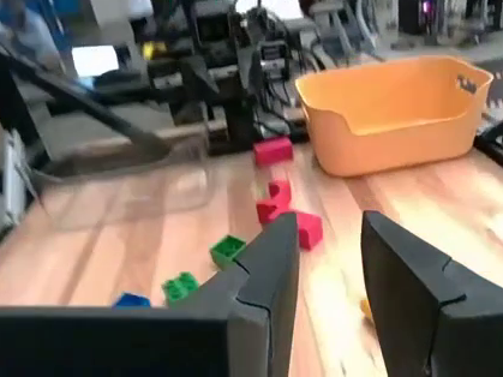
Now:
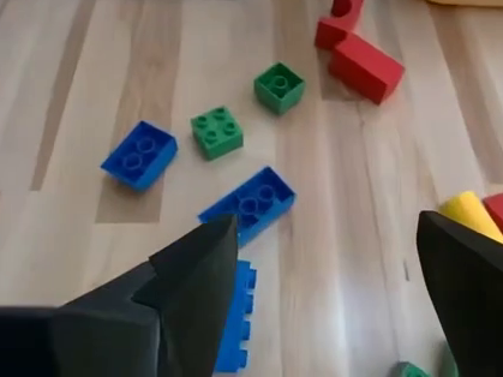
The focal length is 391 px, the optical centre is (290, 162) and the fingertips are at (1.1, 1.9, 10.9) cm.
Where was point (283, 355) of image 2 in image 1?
out of view
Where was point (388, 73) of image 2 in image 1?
[309, 223]
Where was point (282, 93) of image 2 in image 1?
[230, 253]
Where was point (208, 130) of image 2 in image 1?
[174, 288]
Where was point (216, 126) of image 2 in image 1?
[181, 285]
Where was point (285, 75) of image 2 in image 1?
[232, 241]
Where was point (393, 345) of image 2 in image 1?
out of view
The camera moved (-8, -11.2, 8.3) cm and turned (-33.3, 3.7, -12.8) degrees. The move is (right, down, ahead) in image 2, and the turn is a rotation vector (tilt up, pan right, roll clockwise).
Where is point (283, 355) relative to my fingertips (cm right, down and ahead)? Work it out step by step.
In image 1: out of view, so can't triangulate
Estimated depth ≈ 25.2 cm
Right of the camera ≈ -0.4 cm
Down from the camera ≈ 12.6 cm
From the fingertips = (right, down, depth) - fingertips = (-0.4, 12.6, 25.2) - (1.1, 1.9, 10.9) = (-1.5, 10.7, 14.3) cm
Between the fingers? no
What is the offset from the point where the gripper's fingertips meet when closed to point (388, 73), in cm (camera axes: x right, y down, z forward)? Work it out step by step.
In image 1: (309, 223)
Lens distortion: small
With the camera's turn undone = (309, 223) rotated by (33.3, -3.7, 12.8) degrees = (296, -14)
Disparity in x = 296 - 388 = -92 px
Pixels from centre = 296 - 290 = 6 px
Depth = (focal length * move right - pixels from centre * move ahead) / disparity = (391 * (-8) - 6 * 8.3) / (-92) = (-3128 - 49.8) / (-92) = -3177.8 / (-92) = 34.5 cm
Right of the camera = (x - centre x) * depth / focal length = (388 - 290) * 34.5 / 391 = 8.6 cm
Down from the camera = (y - centre y) * depth / focal length = (73 - 162) * 34.5 / 391 = -7.9 cm
From the fingertips = (right, down, depth) - fingertips = (8.6, -7.9, 34.5) - (1.1, 1.9, 10.9) = (7.5, -9.8, 23.6) cm
Between the fingers? no
